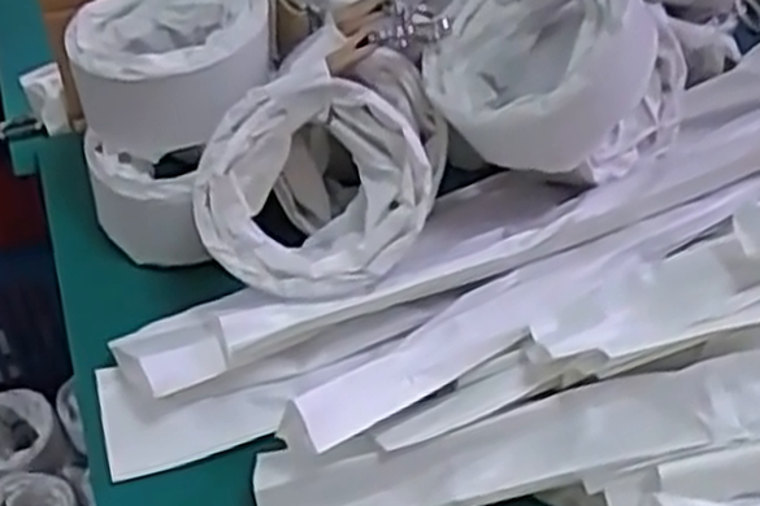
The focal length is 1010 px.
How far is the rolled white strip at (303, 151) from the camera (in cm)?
44.0
